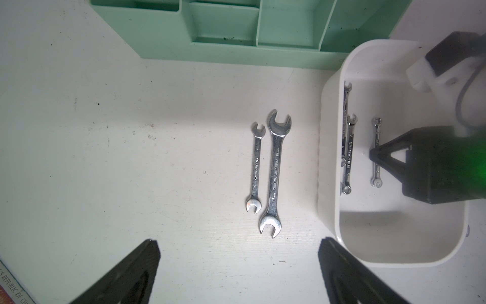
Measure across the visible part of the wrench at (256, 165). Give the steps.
True span ≈ 10.5 cm
Endpoints: (253, 205), (259, 130)
Span in the image = √((259 - 253)² + (205 - 130)²) = 75 px
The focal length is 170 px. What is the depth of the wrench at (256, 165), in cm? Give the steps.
Depth = focal length × true span / span in the image = 170 × 10.5 / 75 = 23.8 cm
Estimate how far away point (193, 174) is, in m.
0.25
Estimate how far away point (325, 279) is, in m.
0.09
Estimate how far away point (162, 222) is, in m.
0.25
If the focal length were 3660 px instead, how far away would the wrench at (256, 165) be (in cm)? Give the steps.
Depth = focal length × true span / span in the image = 3660 × 10.5 / 75 = 512.4 cm
